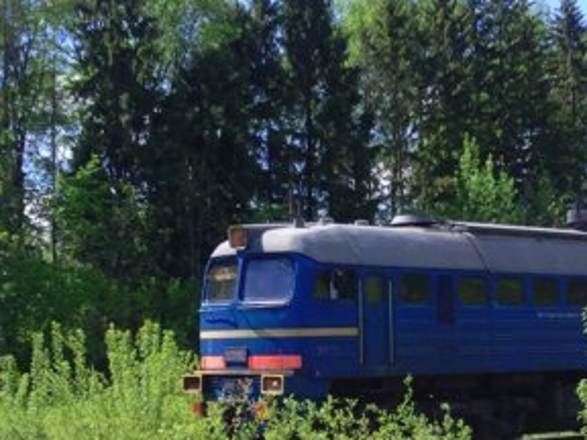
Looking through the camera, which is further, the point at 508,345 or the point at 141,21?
the point at 141,21

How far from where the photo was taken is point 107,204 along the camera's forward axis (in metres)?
43.6

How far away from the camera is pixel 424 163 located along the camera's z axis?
159 feet

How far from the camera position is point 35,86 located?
5195cm

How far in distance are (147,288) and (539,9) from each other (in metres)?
31.0

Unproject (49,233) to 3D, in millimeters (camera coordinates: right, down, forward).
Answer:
(-9698, 571, 48646)

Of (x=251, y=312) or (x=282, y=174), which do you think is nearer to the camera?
(x=251, y=312)

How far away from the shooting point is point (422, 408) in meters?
18.7

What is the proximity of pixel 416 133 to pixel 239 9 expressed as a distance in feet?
30.7

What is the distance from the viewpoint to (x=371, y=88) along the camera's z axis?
52.2 meters

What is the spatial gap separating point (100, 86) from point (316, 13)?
943cm

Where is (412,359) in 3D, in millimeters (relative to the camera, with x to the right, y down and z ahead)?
(1874, 2195, 18274)

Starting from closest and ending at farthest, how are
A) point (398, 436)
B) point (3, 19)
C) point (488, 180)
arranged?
point (398, 436) < point (488, 180) < point (3, 19)

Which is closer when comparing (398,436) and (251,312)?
(398,436)

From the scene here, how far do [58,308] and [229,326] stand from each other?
23545 mm

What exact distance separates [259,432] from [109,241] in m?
29.4

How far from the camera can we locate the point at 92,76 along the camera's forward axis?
43.8 meters

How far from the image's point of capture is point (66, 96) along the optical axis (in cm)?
5143

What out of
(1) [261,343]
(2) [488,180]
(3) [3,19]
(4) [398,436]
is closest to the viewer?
(4) [398,436]

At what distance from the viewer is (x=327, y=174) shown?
150 ft

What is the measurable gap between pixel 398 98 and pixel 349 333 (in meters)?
34.6

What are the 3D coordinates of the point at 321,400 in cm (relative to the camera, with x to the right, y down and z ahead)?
(41, 264, 1710)

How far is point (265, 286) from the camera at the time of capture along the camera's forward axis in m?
17.9
